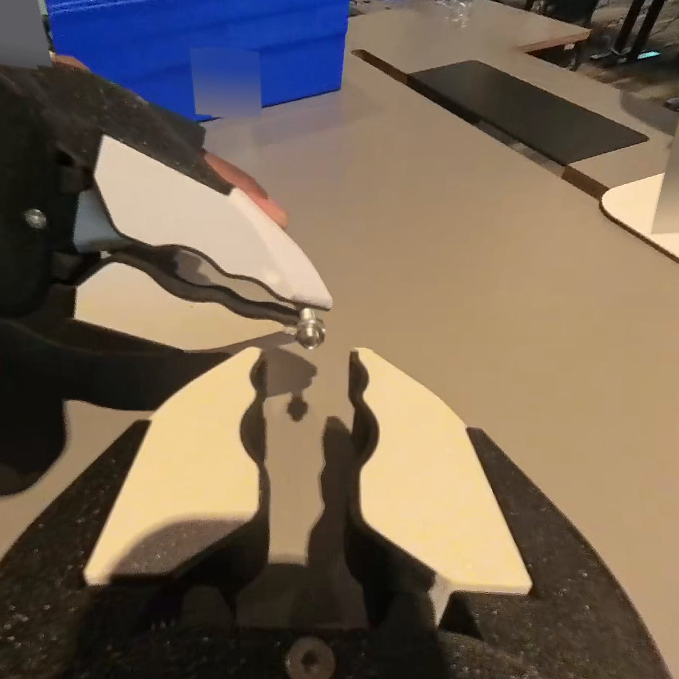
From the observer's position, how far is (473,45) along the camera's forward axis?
1.957 feet

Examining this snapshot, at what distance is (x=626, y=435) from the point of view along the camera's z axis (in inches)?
7.73

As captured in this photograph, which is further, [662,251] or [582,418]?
[662,251]

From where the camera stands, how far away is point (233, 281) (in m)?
0.267

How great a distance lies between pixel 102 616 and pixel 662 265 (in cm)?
33.9

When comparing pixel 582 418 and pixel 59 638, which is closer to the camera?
pixel 59 638

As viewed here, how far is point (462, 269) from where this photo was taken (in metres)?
0.278

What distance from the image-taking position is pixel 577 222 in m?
0.313

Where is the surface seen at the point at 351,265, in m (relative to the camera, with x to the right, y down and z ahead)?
(0.006, -0.048, 0.282)

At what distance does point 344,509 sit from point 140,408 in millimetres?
117

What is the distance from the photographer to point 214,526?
0.064 m

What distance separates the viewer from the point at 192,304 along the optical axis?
14.8 cm

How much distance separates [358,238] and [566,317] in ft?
0.466

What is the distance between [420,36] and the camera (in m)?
0.629

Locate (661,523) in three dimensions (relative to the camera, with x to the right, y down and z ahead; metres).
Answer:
(0.128, 0.076, 0.168)

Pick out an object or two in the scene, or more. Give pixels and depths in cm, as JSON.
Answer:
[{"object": "blue bin", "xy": [201, 14], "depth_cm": 38.1}, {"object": "grey table", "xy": [479, 313], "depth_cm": 25.1}, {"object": "nut", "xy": [310, 332], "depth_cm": 14.0}, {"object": "black mat", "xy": [521, 109], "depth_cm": 44.9}]

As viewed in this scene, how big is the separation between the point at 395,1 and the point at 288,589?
3.546 m

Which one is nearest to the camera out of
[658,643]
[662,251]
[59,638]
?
[59,638]
